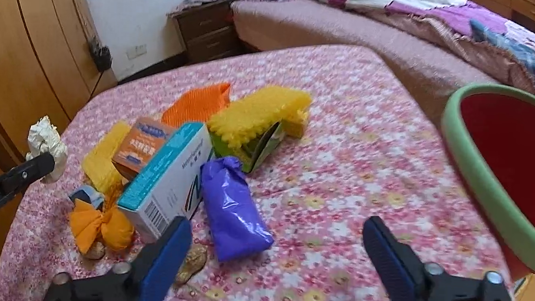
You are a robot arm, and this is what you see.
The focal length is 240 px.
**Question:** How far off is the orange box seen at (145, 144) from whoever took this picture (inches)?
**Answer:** 6.6 inches

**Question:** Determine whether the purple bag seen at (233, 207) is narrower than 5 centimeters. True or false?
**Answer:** true

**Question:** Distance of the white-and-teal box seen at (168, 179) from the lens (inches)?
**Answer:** 5.6 inches

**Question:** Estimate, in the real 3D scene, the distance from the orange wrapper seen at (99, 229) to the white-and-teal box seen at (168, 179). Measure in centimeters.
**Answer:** 8.8 centimeters

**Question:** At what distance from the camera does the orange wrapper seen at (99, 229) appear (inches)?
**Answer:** 6.0 inches

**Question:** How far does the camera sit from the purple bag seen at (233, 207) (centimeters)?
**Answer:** 15.0 centimeters

